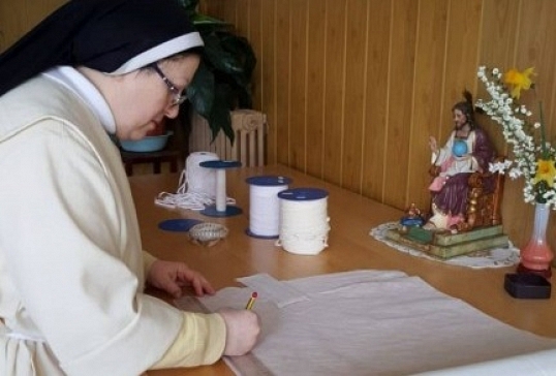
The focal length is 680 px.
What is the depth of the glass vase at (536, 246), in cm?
136.7
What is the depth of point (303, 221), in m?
1.519
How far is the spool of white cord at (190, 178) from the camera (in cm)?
196.5
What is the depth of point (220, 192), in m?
1.849
